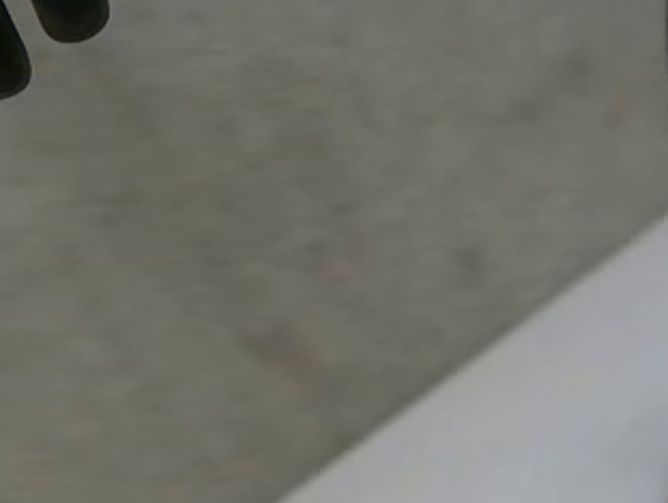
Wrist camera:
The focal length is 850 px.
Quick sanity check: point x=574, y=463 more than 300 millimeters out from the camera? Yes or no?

Yes.

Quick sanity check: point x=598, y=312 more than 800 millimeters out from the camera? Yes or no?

No.

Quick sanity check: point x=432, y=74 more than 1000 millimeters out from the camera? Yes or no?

No.

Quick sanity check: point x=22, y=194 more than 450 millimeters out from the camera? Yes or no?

Yes.

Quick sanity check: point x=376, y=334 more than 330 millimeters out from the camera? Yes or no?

Yes.

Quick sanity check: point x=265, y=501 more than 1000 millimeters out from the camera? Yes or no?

No.

